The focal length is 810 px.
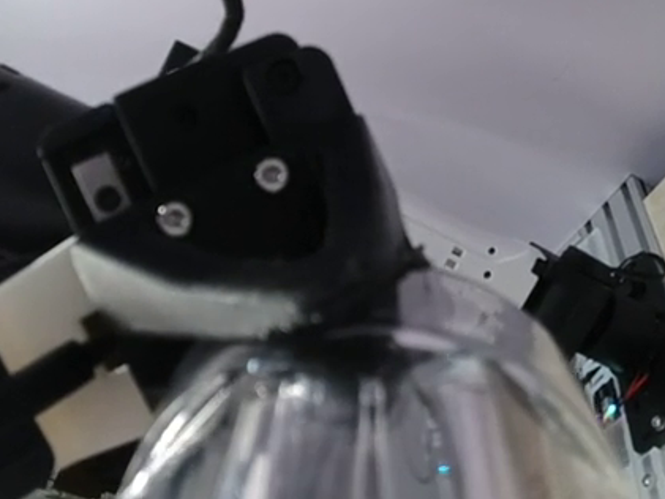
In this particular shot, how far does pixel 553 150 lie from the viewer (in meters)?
0.817

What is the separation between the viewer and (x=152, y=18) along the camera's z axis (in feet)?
2.542

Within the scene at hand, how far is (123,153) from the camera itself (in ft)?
0.582

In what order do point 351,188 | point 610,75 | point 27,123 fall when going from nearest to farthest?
point 351,188 → point 27,123 → point 610,75

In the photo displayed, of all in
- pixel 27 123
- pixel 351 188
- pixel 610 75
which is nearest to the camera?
pixel 351 188

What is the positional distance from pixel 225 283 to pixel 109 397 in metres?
0.074

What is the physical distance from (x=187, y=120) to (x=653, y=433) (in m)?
0.543

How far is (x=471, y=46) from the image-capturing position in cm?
75.0

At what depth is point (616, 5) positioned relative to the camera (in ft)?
2.306

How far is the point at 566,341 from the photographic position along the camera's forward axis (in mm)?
620

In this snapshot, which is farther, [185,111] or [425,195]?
[425,195]

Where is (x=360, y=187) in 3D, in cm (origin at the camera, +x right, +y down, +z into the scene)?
(0.5, -1.1, 13.7)

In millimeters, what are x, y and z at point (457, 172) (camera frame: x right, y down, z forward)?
(133, -82, 850)

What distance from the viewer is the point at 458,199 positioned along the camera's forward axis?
2.874 ft

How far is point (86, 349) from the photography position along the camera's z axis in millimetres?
177

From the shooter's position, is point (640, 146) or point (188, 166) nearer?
point (188, 166)

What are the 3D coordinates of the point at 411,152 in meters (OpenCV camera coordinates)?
(0.083, -0.102, 0.840)

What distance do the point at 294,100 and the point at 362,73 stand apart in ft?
2.064

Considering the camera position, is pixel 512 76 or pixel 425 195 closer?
pixel 512 76

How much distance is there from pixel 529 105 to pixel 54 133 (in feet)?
2.207

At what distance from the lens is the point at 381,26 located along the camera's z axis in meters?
0.748

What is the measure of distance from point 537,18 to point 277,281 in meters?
0.678

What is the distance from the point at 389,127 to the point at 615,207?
0.254 m
